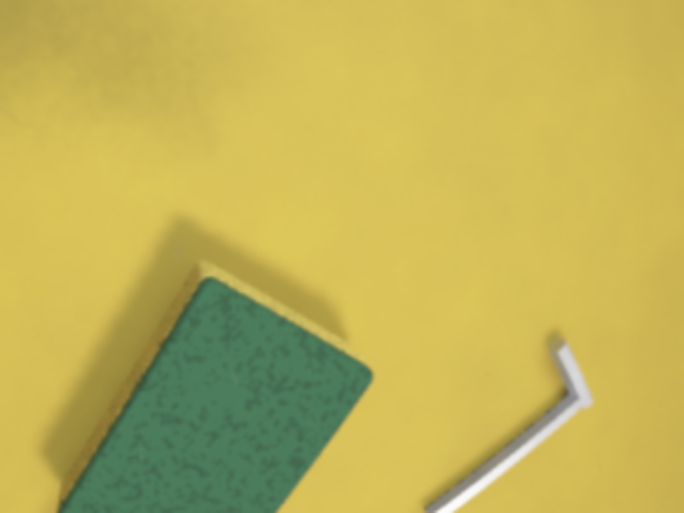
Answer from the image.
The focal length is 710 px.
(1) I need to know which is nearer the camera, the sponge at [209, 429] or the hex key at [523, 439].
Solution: sponge
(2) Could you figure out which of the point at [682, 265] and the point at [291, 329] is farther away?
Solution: point at [682, 265]
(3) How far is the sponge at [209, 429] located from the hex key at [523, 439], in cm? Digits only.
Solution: 13
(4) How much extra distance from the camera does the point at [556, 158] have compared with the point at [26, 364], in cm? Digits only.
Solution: 4
